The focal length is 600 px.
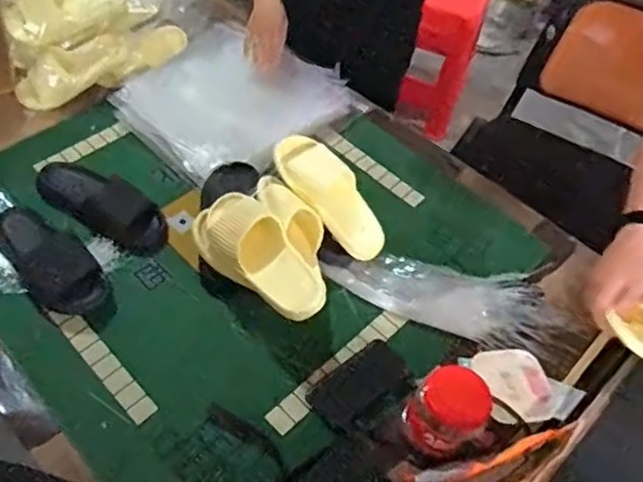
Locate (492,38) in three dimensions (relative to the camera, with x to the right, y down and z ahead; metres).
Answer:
(0.721, -0.876, 2.746)

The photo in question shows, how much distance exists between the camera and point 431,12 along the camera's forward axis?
213.1 cm

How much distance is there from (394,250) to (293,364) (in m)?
0.29

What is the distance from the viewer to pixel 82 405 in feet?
2.70

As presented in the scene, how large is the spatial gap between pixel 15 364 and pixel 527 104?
7.026 ft

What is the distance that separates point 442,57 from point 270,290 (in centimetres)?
153.9

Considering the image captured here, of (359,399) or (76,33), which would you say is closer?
(359,399)

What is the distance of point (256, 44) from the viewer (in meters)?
1.24

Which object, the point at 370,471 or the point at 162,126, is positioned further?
the point at 162,126

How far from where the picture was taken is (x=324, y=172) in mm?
1040

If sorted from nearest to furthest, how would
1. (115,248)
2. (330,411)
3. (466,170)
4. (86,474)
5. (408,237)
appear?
(86,474) < (330,411) < (115,248) < (408,237) < (466,170)

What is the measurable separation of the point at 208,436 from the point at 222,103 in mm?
679

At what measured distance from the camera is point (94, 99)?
46.55 inches

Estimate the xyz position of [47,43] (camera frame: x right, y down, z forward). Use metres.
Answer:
(-0.535, -0.388, 1.109)

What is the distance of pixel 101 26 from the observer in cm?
115.2

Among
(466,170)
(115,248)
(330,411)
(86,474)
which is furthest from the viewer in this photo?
(466,170)

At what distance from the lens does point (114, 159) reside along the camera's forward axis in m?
1.11

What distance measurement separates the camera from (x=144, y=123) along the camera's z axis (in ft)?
3.82

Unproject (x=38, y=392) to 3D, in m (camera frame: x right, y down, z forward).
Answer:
(-0.414, 0.222, 0.825)

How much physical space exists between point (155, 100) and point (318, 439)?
728mm

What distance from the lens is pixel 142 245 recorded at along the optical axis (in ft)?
3.33

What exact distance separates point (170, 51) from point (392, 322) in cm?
76.2

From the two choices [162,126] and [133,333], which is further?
[162,126]
